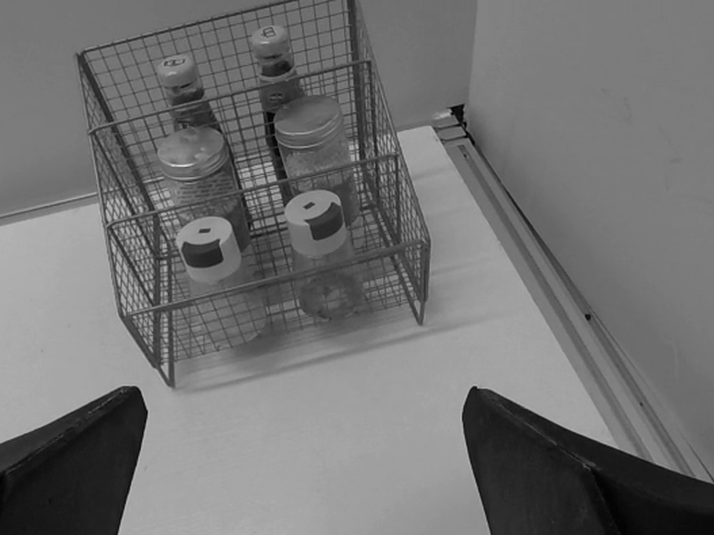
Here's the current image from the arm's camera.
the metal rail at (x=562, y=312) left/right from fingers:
25.4 cm right
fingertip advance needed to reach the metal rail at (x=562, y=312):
26.7 cm
